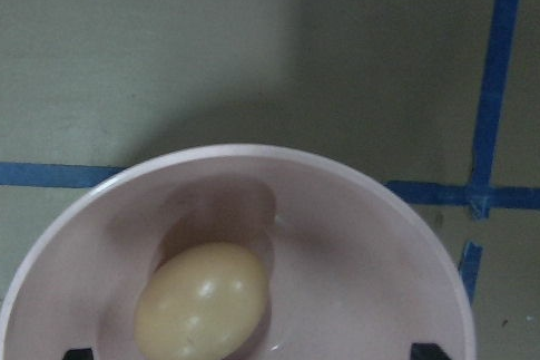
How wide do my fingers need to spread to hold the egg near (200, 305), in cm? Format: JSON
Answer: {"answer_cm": 5.6}
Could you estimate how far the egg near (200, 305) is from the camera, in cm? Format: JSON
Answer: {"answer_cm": 18.9}
